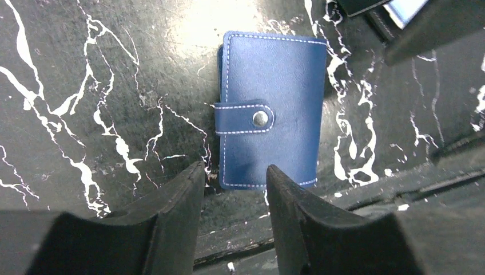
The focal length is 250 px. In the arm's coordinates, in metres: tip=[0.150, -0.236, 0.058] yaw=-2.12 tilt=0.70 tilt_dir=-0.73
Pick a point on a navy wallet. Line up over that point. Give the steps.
Navy wallet: pixel (271, 64)
Where the gripper would land: (230, 160)
Error right in the picture ≈ 0.026 m
Error up in the picture ≈ 0.063 m
Picture right, in the arm's axes = (cos(yaw), sin(yaw)) = (cos(-2.12), sin(-2.12)) = (-0.522, -0.853)
Picture up, in the arm's axes = (-sin(yaw), cos(yaw)) = (0.853, -0.522)
Move = error right × picture right + error up × picture up = 0.026 × (-0.522, -0.853) + 0.063 × (0.853, -0.522) = (0.040, -0.055) m
Target = tip + move = (0.150, -0.236) + (0.040, -0.055) = (0.190, -0.291) m
Distance to move = √(0.040² + (-0.055)²) = 0.068 m
Lined up already (within 0.02 m)? 0.068 ≥ 0.02, so no
